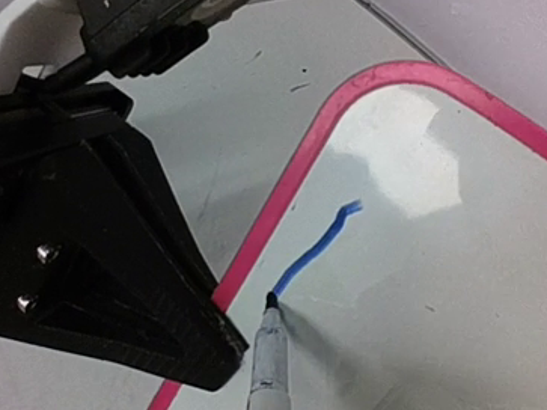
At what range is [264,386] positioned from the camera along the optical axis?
0.355ft

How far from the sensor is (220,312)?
145 millimetres

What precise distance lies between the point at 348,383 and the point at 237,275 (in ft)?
0.140

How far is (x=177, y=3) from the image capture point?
4.35 inches

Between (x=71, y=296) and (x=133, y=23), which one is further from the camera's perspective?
(x=71, y=296)

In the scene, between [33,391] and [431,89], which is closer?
[431,89]

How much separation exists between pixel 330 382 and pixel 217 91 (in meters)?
0.381

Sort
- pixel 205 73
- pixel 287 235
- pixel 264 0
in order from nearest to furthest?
pixel 287 235, pixel 205 73, pixel 264 0

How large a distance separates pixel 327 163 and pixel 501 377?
2.76 inches

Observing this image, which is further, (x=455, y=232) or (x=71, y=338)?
(x=71, y=338)

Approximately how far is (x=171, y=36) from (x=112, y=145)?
39 mm

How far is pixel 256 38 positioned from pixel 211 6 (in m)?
0.437

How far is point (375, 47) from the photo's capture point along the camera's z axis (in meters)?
0.577

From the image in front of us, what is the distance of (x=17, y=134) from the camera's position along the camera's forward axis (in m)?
0.122

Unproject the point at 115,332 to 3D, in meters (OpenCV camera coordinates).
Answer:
(-0.046, 0.037, 0.145)

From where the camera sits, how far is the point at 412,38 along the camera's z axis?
650 millimetres

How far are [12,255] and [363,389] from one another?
103 millimetres

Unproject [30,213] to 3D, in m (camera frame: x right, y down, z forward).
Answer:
(-0.063, 0.002, 0.126)

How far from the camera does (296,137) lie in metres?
0.457

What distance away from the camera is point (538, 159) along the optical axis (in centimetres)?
10.8

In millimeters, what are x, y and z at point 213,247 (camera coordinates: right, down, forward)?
(-43, 31, 372)

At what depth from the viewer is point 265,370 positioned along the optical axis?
113mm

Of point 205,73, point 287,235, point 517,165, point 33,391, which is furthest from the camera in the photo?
point 205,73
